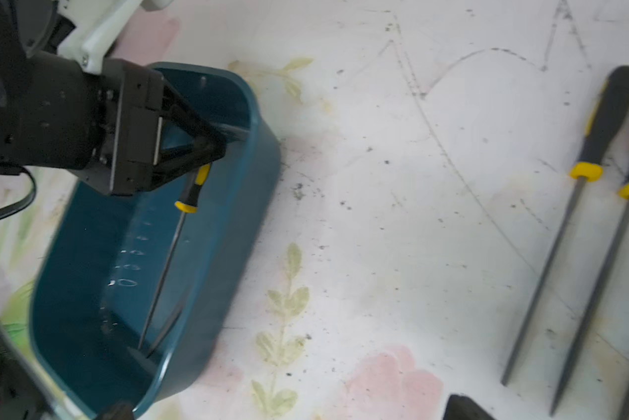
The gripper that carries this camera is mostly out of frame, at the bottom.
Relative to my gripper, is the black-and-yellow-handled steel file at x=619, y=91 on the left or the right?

Looks like right.

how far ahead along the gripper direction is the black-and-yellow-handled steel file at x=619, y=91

Still 13.3 cm.

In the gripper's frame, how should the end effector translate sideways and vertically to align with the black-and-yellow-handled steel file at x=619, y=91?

Go 18.2 cm to the right and 6.8 cm up.

